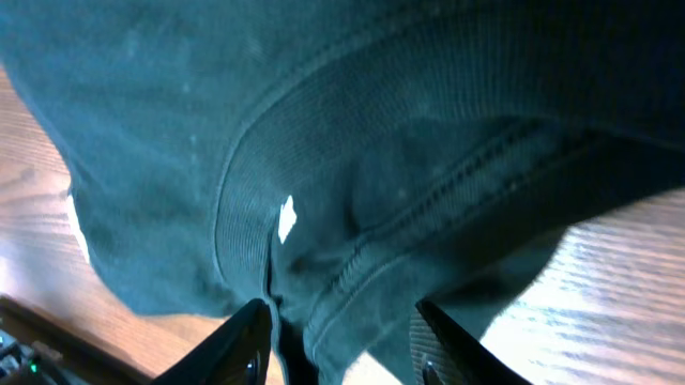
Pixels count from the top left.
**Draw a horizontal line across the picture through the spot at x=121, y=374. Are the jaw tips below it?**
No.

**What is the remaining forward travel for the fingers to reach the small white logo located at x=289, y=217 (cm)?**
Looking down the gripper's axis, the fingertips are behind the small white logo located at x=289, y=217 by 2.6 cm.

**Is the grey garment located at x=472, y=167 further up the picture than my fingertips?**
Yes.

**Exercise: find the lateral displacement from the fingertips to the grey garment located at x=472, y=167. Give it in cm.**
Relative to the jaws, the side-to-side position of the grey garment located at x=472, y=167 is 3.5 cm right.

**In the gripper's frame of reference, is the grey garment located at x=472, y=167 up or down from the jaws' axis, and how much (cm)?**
To bring the jaws onto the grey garment located at x=472, y=167 vertically in the wrist view, the gripper should travel 3.9 cm up.

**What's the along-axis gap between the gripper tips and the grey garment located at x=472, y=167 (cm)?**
Measured along the approach axis, the fingertips are short of the grey garment located at x=472, y=167 by 1.4 cm.

